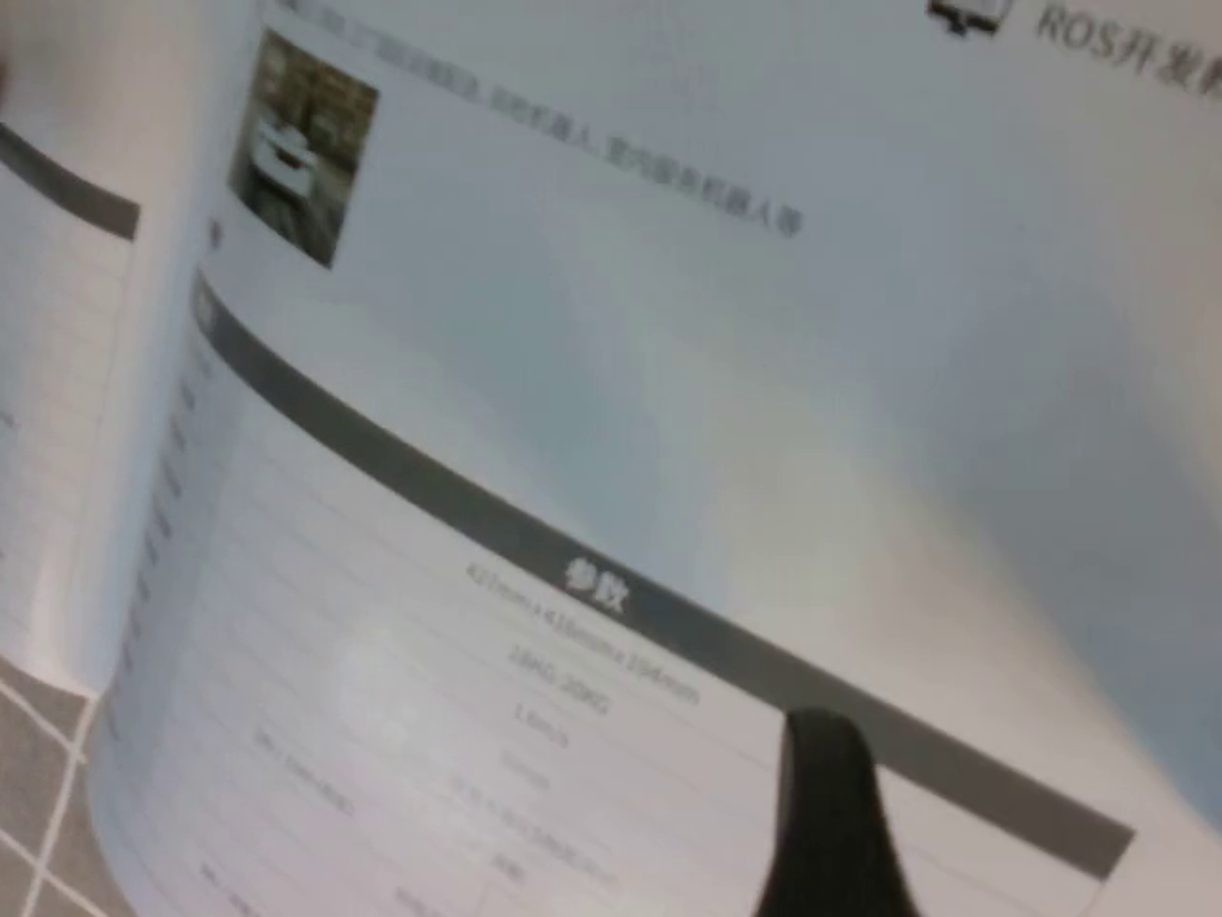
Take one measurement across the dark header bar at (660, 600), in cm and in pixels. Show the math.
Actual size ≈ 15.9 cm
Edge pixels: (199, 326), (1111, 869)
Size in the image = √((1111 - 199)² + (869 - 326)²) = 1061 px
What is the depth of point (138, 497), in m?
0.241
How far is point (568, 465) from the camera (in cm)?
16.4
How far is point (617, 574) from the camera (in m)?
0.164
